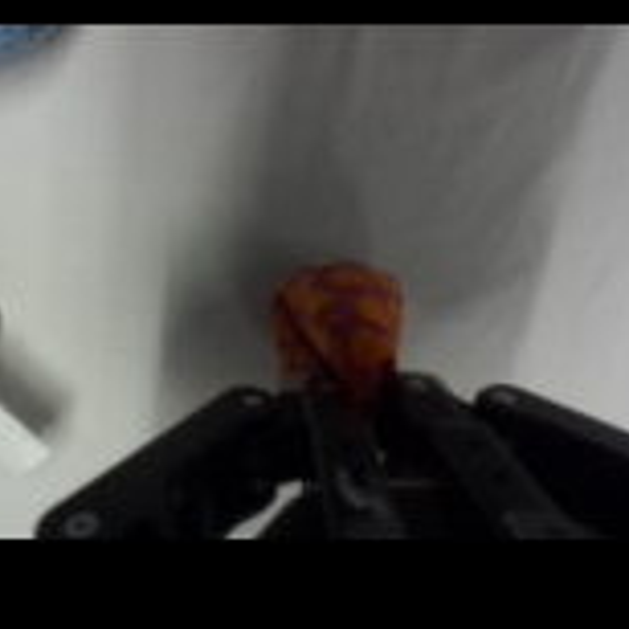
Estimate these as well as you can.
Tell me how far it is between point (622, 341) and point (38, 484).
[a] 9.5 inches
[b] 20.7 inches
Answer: a
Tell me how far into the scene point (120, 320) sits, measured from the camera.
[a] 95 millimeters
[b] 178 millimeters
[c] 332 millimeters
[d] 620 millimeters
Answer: b
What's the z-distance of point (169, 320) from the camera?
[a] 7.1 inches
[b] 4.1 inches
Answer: a
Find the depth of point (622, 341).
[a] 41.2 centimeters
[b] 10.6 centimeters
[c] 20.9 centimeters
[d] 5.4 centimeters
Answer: c
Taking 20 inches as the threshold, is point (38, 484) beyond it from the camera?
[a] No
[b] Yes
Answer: a
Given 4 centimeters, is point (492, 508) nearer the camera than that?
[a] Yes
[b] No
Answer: b
